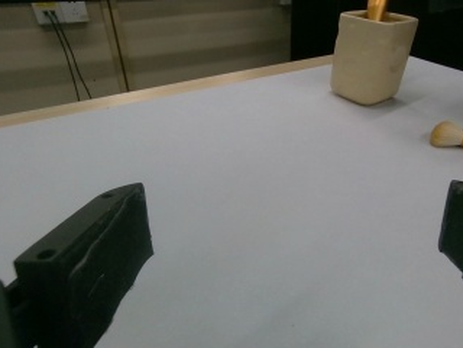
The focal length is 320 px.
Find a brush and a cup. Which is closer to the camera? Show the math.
Brush: pixel (449, 135), depth: about 34.6 cm
Cup: pixel (372, 42), depth: about 38.8 cm
Comparison: 34.6 < 38.8
Closer to the camera: brush
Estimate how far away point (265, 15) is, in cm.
170.2
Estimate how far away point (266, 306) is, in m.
0.19
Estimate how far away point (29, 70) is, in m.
1.19
